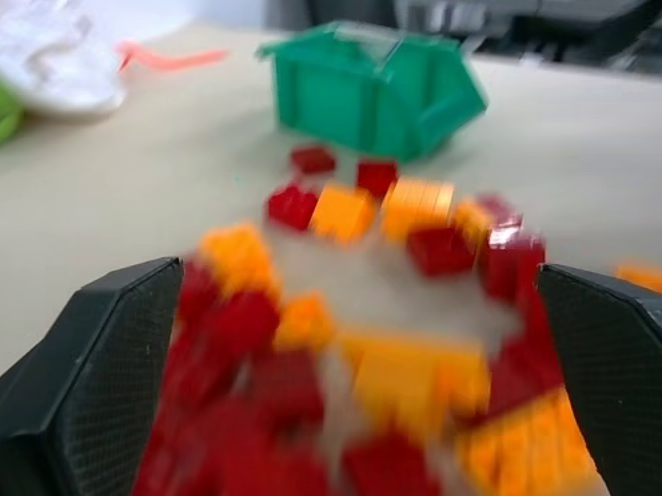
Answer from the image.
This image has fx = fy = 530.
Query: Which has the larger depth value, the point at column 410, row 436 or the point at column 555, row 334?
Result: point at column 410, row 436
Query: Judging by depth only, is the point at column 381, row 299 nearer to the viewer than the point at column 240, row 476?
Result: No.
Query: Camera-to-point at column 250, row 290 range in inches? Digits only.
Result: 10.6
Query: What's the range from the camera to the point at column 357, row 278 in inches? Digits only.
Result: 12.6
Query: Compute the norm of the vector from the point at column 555, row 334 to the point at column 240, row 476. Use inches. Digits only.
Result: 5.5
Query: What's the 3D distance the point at column 357, row 278 to the point at column 381, row 299 in inches? Digits only.
Result: 0.9
Query: camera to the point at column 254, row 243 distance pls
Use inches. Digits only.
Result: 12.0
